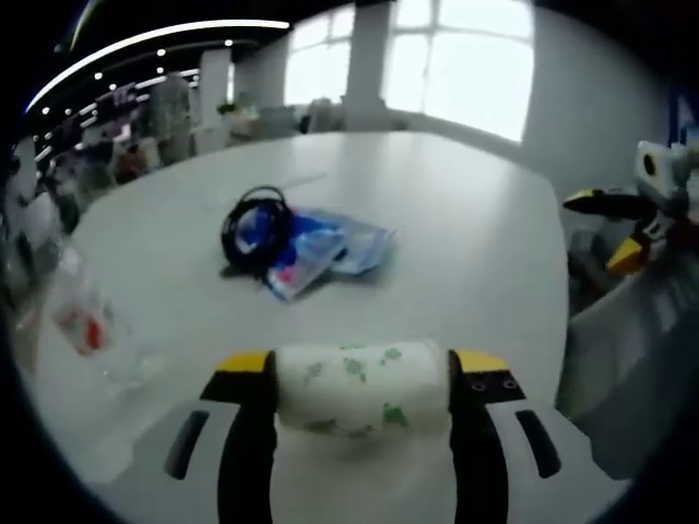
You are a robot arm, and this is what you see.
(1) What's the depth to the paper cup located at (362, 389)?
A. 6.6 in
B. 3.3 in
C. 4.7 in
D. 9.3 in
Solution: B
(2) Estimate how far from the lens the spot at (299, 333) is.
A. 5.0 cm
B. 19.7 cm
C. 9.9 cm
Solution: B
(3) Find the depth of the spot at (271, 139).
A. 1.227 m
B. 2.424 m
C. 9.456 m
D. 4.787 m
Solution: A
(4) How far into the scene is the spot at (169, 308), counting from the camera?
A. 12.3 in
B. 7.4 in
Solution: B
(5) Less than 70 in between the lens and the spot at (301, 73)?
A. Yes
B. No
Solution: B
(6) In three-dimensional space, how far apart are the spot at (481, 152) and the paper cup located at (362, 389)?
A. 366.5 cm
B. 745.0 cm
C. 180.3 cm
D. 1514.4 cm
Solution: C
